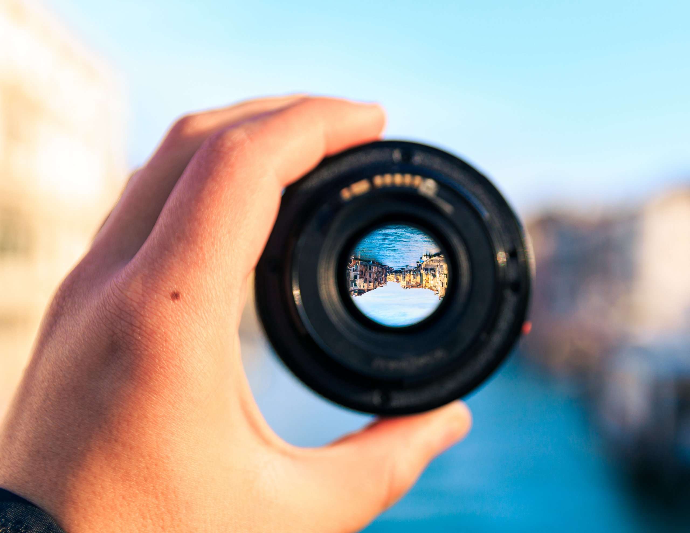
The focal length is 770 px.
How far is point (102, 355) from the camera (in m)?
0.17
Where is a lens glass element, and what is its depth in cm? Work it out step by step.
Pixel: (397, 275)
Opposite edges: (386, 225), (408, 325)
Apparent size = √((408 - 386)² + (325 - 225)²) = 102 px
True size ≈ 2.5 cm
Depth = focal length · true size / apparent size = 770 · 2.5 / 102 = 18.9 cm
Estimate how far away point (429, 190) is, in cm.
19.9
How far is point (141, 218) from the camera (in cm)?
19.5
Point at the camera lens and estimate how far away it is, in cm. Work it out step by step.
Pixel: (394, 278)
Opposite edges: (286, 363), (499, 195)
Apparent size = √((499 - 286)² + (363 - 195)²) = 271 px
True size ≈ 7.0 cm
Depth = focal length · true size / apparent size = 770 · 7.0 / 271 = 19.9 cm
